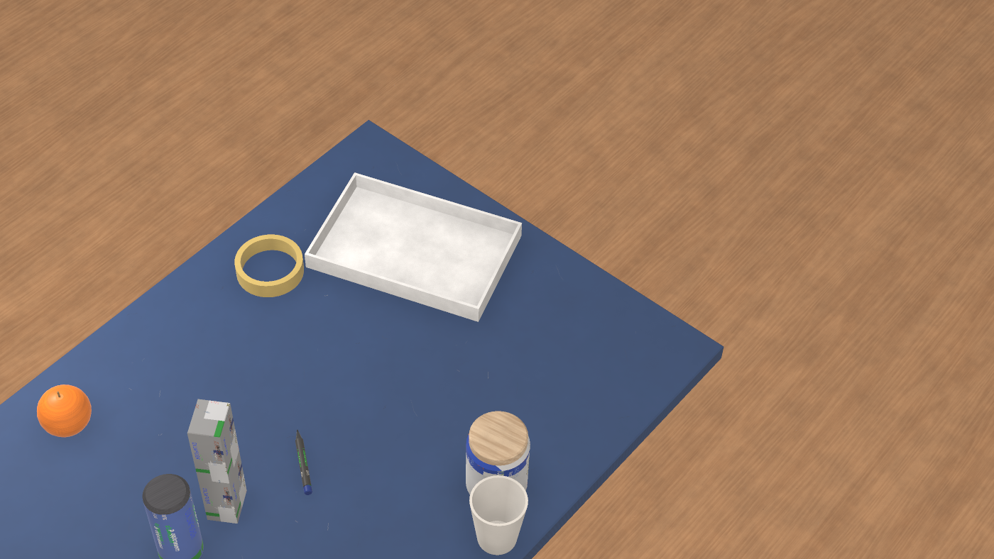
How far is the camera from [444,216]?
2.19m

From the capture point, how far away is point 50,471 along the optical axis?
191.7cm

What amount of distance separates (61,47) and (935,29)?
1985mm

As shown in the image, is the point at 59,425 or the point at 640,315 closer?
the point at 59,425

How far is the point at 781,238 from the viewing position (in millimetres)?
3170

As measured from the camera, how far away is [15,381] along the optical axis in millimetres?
2901

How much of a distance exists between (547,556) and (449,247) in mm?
763

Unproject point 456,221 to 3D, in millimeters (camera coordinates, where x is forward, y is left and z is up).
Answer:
(2189, 56, 81)

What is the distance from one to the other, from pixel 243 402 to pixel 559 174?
1.41m

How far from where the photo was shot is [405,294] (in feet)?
6.88

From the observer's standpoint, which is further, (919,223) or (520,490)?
(919,223)

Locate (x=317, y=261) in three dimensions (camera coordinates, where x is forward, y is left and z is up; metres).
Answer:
(2.113, 0.243, 0.025)

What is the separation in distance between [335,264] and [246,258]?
12.9 cm

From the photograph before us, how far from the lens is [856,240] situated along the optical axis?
10.402 ft

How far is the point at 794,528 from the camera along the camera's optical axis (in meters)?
2.74

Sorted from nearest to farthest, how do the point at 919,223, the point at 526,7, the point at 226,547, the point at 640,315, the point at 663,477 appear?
the point at 226,547
the point at 640,315
the point at 663,477
the point at 919,223
the point at 526,7

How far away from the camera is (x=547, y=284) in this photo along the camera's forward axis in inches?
83.62
